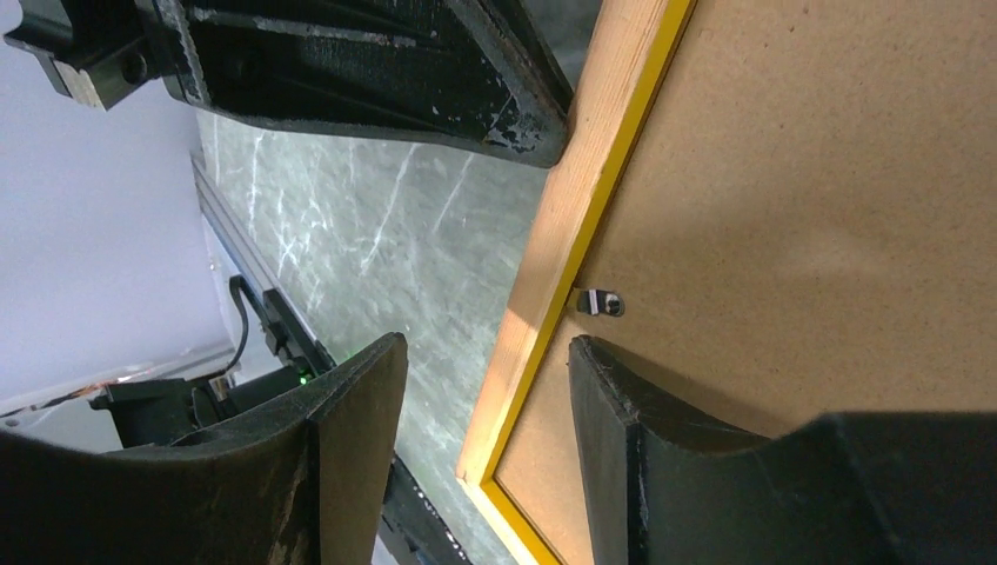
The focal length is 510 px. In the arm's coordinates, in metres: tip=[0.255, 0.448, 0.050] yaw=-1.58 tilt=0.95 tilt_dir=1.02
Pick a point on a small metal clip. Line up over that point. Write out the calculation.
Small metal clip: pixel (602, 303)
Going straight down, the gripper lands at: (525, 328)
Gap right in the image: about 0.022 m
Gap up in the image: about 0.014 m
Image right, in the arm's axes = (cos(yaw), sin(yaw)) = (cos(-1.58), sin(-1.58)) = (-0.009, -1.000)
Image up, in the arm's axes = (-sin(yaw), cos(yaw)) = (1.000, -0.009)
Move = gap right * image right + gap up * image up = 0.022 * (-0.009, -1.000) + 0.014 * (1.000, -0.009) = (0.014, -0.022) m
Goal = tip + move = (0.255, 0.448) + (0.014, -0.022) = (0.269, 0.426) m
Length of the move = sqrt(0.014^2 + (-0.022)^2) = 0.026 m
Lined up already (within 0.02 m)? 0.026 >= 0.02, so no
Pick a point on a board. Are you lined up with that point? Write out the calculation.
Board: pixel (823, 178)
Going straight down, the gripper lands at: (525, 328)
Gap right in the image: about 0.068 m
Gap up in the image: about 0.058 m
Image right, in the arm's axes = (cos(yaw), sin(yaw)) = (cos(-1.58), sin(-1.58)) = (-0.009, -1.000)
Image up, in the arm's axes = (-sin(yaw), cos(yaw)) = (1.000, -0.009)
Move = gap right * image right + gap up * image up = 0.068 * (-0.009, -1.000) + 0.058 * (1.000, -0.009) = (0.057, -0.069) m
Goal = tip + move = (0.255, 0.448) + (0.057, -0.069) = (0.312, 0.379) m
Length of the move = sqrt(0.057^2 + (-0.069)^2) = 0.089 m
Lined up (within 0.02 m)? 0.089 >= 0.02, so no
